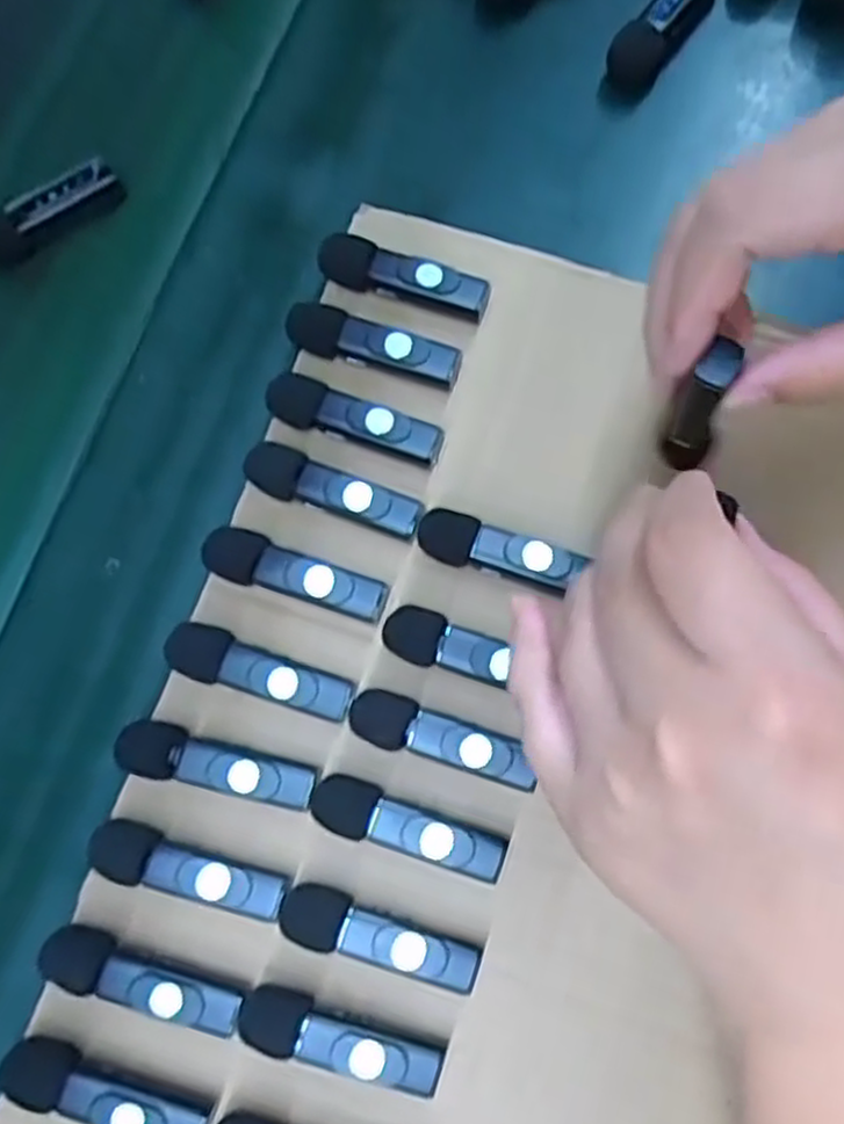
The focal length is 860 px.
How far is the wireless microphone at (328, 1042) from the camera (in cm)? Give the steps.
Edges: (240, 1011), (441, 1070)
Actual size parallel to the image plane ≈ 6.6 cm
Apparent size = √((441 - 240)² + (1070 - 1011)²) = 209 px
Distance = focal length · actual size / apparent size = 860 · 6.6 / 209 = 27.2 cm
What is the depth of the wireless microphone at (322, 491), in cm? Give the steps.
Edges: (245, 459), (418, 523)
Actual size parallel to the image plane ≈ 6.7 cm
Apparent size = √((418 - 245)² + (523 - 459)²) = 184 px
Distance = focal length · actual size / apparent size = 860 · 6.7 / 184 = 31.3 cm
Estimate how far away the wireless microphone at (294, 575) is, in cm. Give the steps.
Edges: (202, 546), (386, 601)
Actual size parallel to the image plane ≈ 6.8 cm
Apparent size = √((386 - 202)² + (601 - 546)²) = 192 px
Distance = focal length · actual size / apparent size = 860 · 6.8 / 192 = 30.5 cm
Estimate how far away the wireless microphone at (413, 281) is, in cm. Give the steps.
Edges: (318, 251), (486, 306)
Actual size parallel to the image plane ≈ 6.7 cm
Apparent size = √((486 - 318)² + (306 - 251)²) = 177 px
Distance = focal length · actual size / apparent size = 860 · 6.7 / 177 = 32.6 cm
